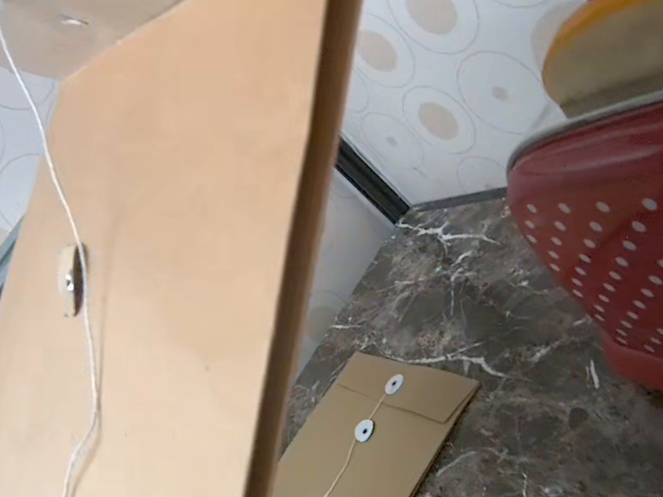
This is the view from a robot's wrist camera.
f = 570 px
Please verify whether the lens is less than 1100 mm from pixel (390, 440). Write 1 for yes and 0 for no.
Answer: 1
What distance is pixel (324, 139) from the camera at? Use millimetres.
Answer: 110 mm
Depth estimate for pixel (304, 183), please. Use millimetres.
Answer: 109 mm
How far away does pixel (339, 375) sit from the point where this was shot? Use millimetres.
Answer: 728 mm
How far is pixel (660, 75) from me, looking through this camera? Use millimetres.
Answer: 252 mm
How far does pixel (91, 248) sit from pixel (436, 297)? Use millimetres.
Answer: 528 mm
